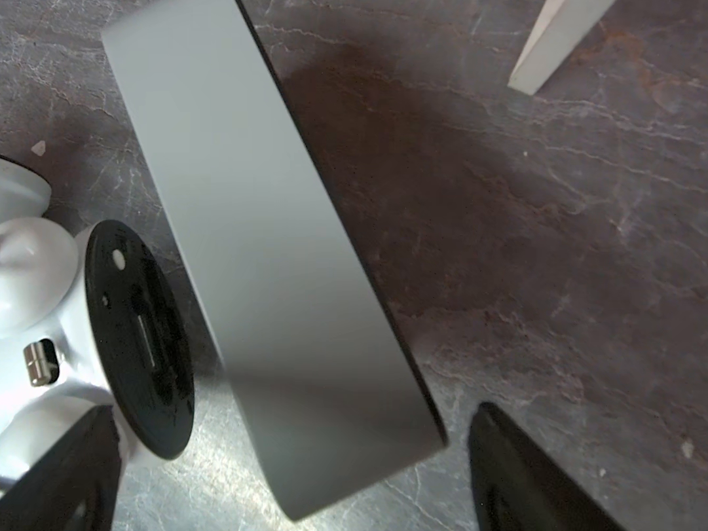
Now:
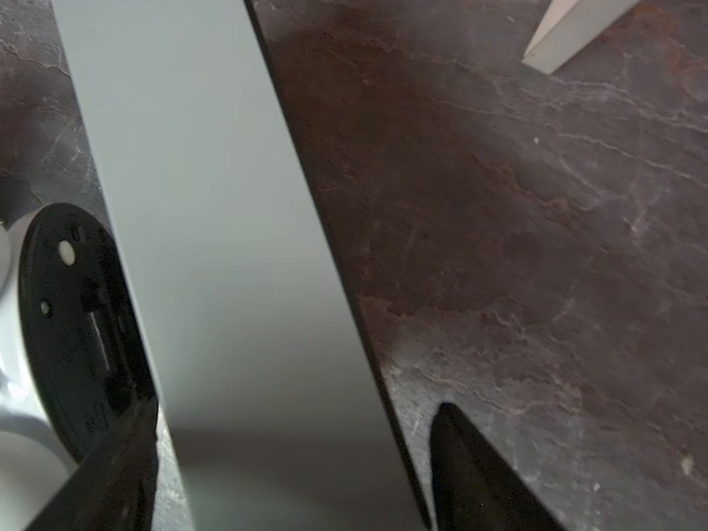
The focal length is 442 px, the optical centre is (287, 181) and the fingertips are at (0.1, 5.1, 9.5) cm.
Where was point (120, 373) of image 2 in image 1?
[163, 368]
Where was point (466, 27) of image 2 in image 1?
[457, 58]
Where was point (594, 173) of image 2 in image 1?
[580, 181]
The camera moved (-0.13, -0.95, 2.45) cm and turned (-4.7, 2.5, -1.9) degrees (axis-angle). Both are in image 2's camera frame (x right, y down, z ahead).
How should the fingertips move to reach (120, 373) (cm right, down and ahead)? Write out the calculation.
In image 1: (163, 368)
Lens distortion: small
With the camera's turn undone = (163, 368) rotated by (4.7, -2.5, 1.9) degrees = (141, 324)
Disparity in y = 324 − 373 = -49 px
Pixels from centre = 324 − 181 = 143 px
Depth = (focal length × move down − pixels from centre × move ahead) ÷ disparity = (442 × (-0.95) − 143 × 2.45) ÷ (-49) = (-419.9 − 350.35) ÷ (-49) = -770.25 ÷ (-49) = 15.7 cm
Right of the camera ≈ -5.9 cm
Down from the camera ≈ 6.4 cm
Offset = (right, down, depth) − fingertips = (-5.9, 6.4, 15.7) − (0.1, 5.1, 9.5) = (-6.0, 1.3, 6.2) cm
If I closed now, would that point be between the fingertips? no
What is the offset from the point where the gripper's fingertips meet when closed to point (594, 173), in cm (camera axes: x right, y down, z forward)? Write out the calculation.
In image 1: (580, 181)
Lens distortion: small
With the camera's turn undone = (580, 181) rotated by (4.7, -2.5, 1.9) degrees = (554, 154)
Disparity in x = 554 − 594 = -40 px
Pixels from centre = 554 − 287 = 267 px
Depth = (focal length × move right − pixels from centre × move ahead) ÷ disparity = (442 × (-0.13) − 267 × 2.45) ÷ (-40) = (-57.46 − 654.15) ÷ (-40) = -711.61 ÷ (-40) = 17.8 cm
Right of the camera = (x − centre x) × depth ÷ focal length = (594 − 287) × 17.8 ÷ 442 = 12.4 cm
Down from the camera = (y − centre y) × depth ÷ focal length = (173 − 181) × 17.8 ÷ 442 = -0.3 cm
Offset = (right, down, depth) − fingertips = (12.4, -0.3, 17.8) − (0.1, 5.1, 9.5) = (12.3, -5.4, 8.3) cm
If I closed now, would that point be between the fingertips? no
